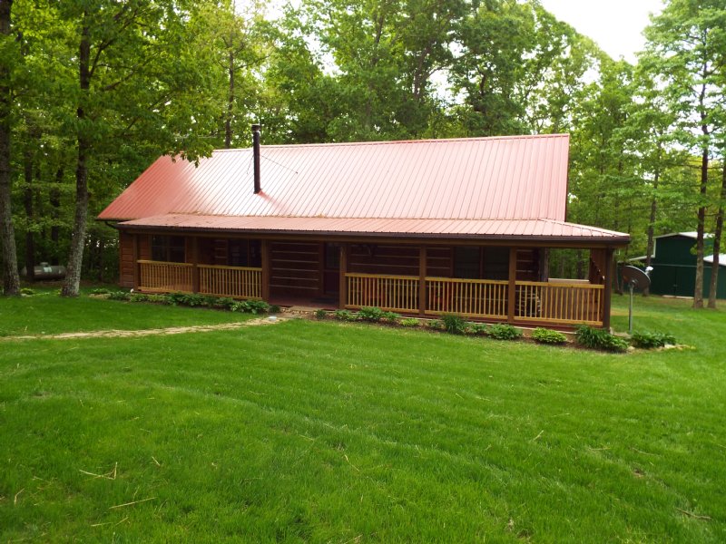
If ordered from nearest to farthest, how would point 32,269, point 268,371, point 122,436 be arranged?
point 122,436 < point 268,371 < point 32,269

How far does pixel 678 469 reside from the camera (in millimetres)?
4359

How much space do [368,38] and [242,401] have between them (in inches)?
1073

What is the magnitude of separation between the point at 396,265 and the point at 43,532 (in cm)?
1288

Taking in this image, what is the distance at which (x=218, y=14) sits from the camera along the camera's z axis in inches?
1035

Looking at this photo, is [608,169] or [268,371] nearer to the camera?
[268,371]

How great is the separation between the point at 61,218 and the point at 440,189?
1601cm

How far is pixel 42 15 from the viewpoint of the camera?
13000 mm

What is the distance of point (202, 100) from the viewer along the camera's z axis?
1451 cm

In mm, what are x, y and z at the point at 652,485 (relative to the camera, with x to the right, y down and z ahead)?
(2328, 1716, 4004)

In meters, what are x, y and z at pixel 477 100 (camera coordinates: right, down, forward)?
(6.61, -9.90, 28.72)

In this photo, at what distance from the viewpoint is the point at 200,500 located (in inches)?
136

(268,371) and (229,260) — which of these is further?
(229,260)

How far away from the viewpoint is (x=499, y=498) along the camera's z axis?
3670mm

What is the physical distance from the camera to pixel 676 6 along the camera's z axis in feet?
64.4

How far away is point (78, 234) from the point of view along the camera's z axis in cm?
1371

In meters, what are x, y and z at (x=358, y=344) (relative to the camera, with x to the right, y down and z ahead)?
(-0.08, 1.38, 9.57)

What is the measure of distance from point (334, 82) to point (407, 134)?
4918mm

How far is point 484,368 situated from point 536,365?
1.07 meters

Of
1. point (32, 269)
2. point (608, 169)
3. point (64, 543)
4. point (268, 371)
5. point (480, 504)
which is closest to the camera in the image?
point (64, 543)

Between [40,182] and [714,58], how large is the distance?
2644cm

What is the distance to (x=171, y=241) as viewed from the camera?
59.3ft

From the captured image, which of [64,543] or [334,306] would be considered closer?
[64,543]
